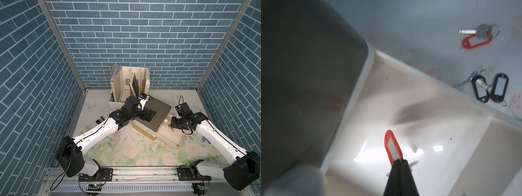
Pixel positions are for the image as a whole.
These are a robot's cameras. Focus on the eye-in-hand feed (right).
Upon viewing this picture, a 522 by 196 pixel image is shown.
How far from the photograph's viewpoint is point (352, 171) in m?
0.174

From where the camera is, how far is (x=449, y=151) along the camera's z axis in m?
0.145

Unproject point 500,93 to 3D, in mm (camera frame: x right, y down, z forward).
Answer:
(193, -7, 184)

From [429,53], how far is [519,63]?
151 mm

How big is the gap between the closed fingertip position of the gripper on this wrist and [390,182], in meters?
0.026

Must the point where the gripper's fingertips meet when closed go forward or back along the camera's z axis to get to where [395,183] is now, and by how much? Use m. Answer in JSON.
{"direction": "back", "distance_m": 0.026}

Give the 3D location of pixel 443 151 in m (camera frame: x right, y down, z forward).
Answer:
(0.073, 0.069, 0.146)

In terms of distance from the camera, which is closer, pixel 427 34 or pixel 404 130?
pixel 404 130

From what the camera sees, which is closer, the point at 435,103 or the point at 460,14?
the point at 435,103

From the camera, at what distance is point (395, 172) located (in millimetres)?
76

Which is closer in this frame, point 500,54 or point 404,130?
point 404,130

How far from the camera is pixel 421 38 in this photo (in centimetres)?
21.5

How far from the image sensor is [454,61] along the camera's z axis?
7.95 inches

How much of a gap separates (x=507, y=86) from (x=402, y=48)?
20.0cm

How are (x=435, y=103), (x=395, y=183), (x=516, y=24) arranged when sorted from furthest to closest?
(x=516, y=24) > (x=435, y=103) > (x=395, y=183)

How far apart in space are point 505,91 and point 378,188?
0.866ft

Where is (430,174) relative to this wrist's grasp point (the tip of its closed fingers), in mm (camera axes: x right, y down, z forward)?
(50, 48, 58)

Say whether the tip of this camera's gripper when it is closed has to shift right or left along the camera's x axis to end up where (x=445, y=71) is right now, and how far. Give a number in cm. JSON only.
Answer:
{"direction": "right", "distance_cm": 9.8}

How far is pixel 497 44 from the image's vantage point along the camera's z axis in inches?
7.25

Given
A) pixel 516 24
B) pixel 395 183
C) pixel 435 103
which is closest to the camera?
pixel 395 183

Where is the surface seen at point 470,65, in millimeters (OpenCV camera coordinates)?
(146, -56, 196)

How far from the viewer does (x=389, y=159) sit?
0.478 feet

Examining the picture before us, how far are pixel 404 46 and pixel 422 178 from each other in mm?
218

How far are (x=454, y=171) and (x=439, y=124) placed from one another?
0.220 ft

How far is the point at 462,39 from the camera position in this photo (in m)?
0.197

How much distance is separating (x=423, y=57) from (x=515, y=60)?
0.504 feet

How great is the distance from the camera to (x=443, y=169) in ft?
0.486
